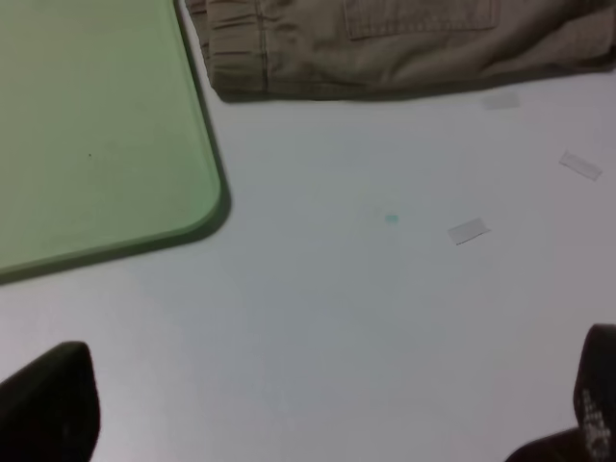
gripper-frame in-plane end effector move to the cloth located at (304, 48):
Left: 1cm / up: 3cm.
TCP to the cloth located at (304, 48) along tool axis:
35cm.
